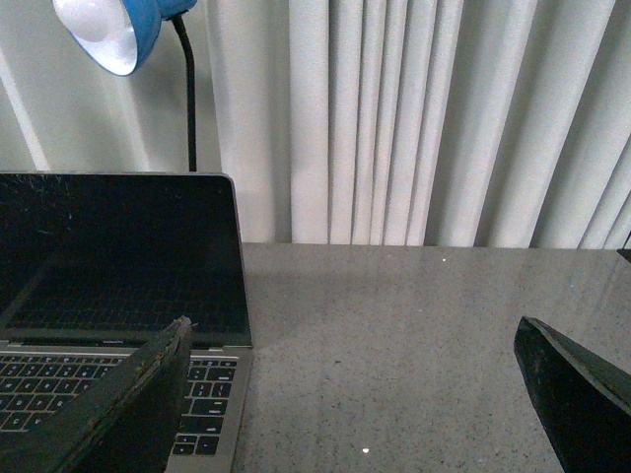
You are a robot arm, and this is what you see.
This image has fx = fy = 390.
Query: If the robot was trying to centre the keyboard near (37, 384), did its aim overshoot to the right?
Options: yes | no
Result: yes
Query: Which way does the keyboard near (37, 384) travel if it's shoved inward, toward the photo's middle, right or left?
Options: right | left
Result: right
